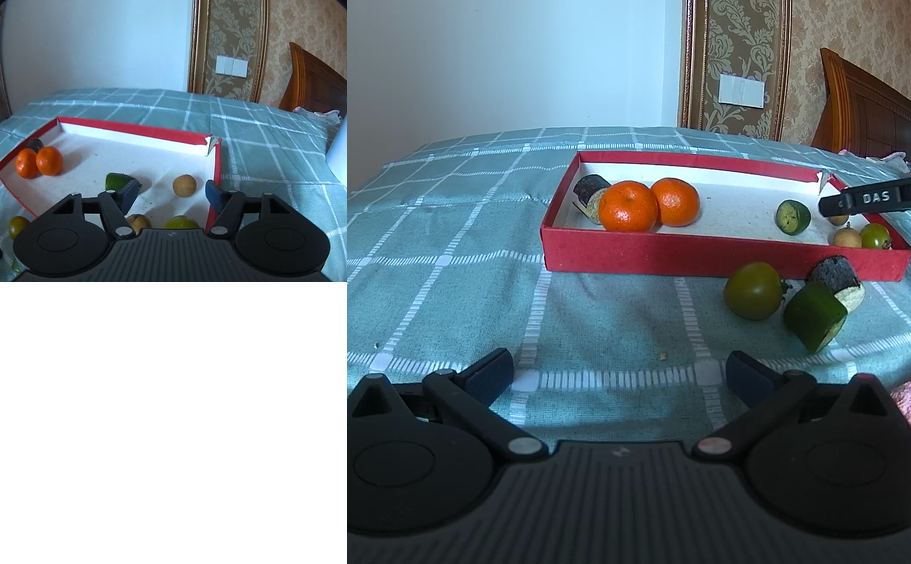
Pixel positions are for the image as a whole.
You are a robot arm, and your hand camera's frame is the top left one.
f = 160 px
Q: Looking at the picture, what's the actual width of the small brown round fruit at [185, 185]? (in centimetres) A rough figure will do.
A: Around 3 cm.
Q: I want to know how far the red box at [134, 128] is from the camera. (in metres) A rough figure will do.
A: Around 0.25 m.
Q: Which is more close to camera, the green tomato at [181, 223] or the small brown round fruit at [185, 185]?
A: The green tomato.
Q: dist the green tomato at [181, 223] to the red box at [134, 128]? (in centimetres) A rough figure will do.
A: Around 17 cm.
